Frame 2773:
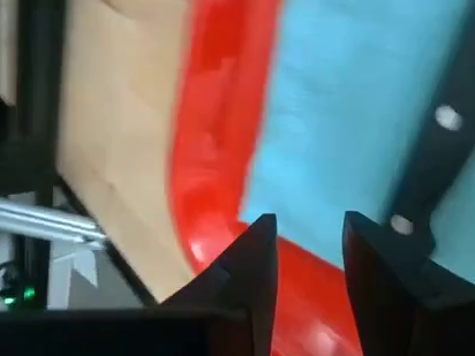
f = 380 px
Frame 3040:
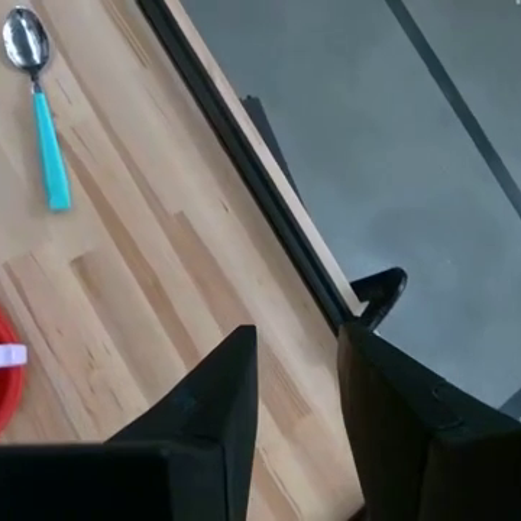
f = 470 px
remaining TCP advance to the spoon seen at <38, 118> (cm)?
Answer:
approximately 33.6cm
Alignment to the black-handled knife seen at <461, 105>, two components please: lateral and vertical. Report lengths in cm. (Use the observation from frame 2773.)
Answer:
right: 4.9cm, up: 3.2cm
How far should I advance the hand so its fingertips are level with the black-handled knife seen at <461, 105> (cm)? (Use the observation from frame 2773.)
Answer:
approximately 2.0cm
